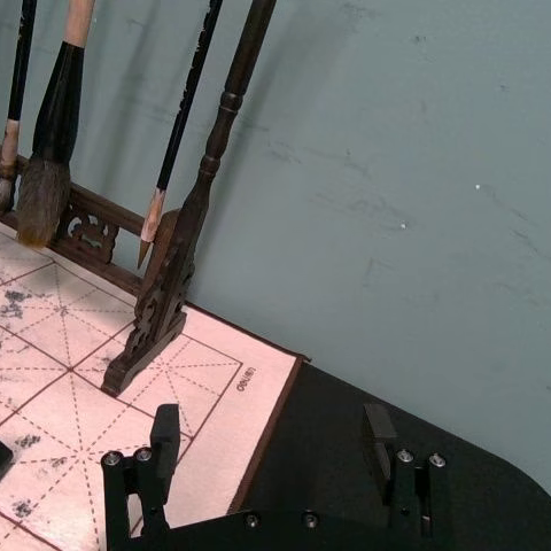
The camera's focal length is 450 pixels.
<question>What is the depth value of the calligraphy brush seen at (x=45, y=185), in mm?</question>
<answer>approximately 299 millimeters</answer>
